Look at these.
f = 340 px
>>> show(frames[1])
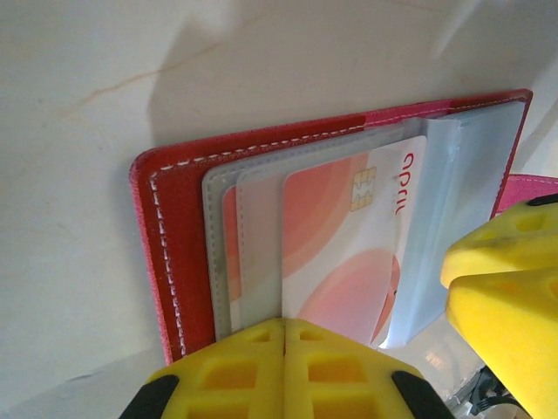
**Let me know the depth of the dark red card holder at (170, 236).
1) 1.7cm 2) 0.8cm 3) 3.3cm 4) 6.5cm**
4

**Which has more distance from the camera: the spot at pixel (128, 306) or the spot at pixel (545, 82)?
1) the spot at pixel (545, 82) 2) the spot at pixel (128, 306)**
1

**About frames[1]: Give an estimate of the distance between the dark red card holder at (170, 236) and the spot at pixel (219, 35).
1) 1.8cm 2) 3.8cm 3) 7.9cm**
2

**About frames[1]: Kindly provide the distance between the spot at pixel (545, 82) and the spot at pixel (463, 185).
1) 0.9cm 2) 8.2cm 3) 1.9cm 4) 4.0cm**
2

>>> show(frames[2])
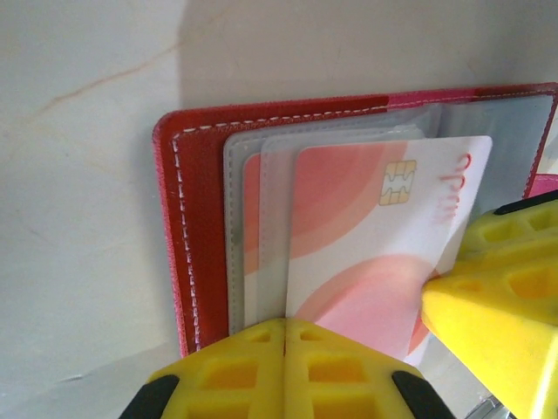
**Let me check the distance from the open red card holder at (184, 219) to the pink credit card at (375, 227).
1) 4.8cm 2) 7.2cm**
1

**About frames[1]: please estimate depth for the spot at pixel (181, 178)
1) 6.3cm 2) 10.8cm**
1

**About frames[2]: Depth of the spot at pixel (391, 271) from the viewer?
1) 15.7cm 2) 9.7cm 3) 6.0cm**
2

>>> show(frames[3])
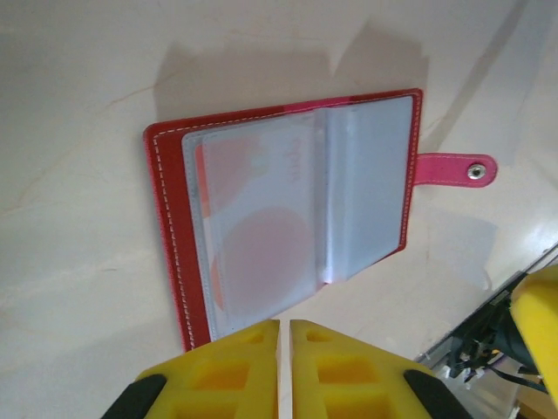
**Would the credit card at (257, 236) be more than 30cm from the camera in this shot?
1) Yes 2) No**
2

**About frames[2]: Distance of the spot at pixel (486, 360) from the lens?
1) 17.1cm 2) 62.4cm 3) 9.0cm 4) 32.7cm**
3

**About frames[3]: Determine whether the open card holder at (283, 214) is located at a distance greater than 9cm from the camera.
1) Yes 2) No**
1

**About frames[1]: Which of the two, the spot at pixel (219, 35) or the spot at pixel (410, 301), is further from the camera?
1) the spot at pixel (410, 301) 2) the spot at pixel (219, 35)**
1

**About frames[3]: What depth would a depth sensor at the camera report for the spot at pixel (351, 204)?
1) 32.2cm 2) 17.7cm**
2

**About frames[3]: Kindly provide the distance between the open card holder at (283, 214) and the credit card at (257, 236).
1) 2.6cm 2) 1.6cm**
2

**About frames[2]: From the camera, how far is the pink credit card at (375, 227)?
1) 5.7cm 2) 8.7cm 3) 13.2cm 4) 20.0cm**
2

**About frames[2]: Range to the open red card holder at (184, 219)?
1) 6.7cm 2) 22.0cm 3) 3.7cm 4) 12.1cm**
1

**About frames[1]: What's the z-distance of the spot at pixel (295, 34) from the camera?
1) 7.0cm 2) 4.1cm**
1

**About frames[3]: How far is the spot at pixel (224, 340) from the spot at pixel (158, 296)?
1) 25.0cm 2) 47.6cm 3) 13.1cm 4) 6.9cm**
4

